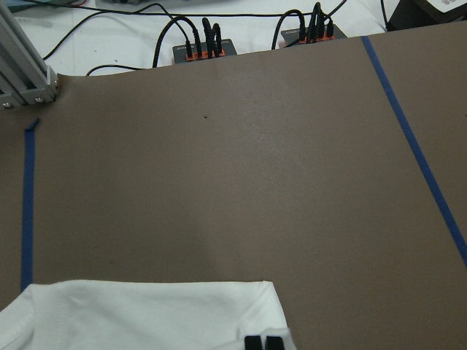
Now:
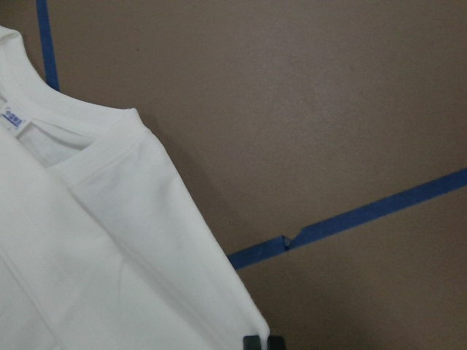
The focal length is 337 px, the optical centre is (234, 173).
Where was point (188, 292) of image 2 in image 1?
out of view
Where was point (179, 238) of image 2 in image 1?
out of view
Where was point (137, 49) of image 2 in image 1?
[112, 259]
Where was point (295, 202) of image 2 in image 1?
out of view
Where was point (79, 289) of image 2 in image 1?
out of view
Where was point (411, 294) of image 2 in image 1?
out of view
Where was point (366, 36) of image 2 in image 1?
[308, 293]
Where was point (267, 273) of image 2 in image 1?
out of view
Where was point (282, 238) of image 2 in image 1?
out of view
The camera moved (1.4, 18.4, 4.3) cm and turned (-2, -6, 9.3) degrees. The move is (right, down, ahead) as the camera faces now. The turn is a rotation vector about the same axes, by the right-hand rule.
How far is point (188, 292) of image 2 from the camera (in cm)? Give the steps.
Same point in image 1: out of view, so can't triangulate
Depth by eye ≈ 18.2 cm
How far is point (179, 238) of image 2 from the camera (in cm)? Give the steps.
Same point in image 1: out of view, so can't triangulate
Depth by eye ≈ 19.3 cm
